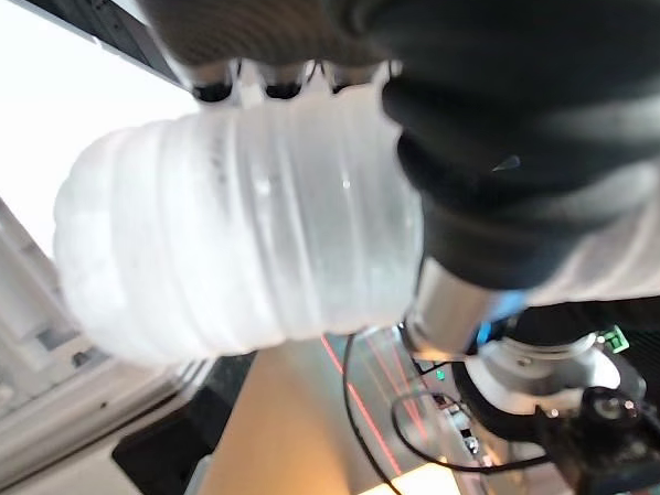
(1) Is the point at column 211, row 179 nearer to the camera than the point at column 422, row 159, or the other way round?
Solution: Closer: the point at column 422, row 159
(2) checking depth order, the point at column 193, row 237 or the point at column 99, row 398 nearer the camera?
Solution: The point at column 193, row 237, I think.
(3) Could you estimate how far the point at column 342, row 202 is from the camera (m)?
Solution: Its depth is about 0.094 m.
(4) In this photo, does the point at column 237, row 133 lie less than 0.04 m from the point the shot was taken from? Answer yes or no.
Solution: no
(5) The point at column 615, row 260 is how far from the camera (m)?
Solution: It's roughly 0.093 m from the lens.
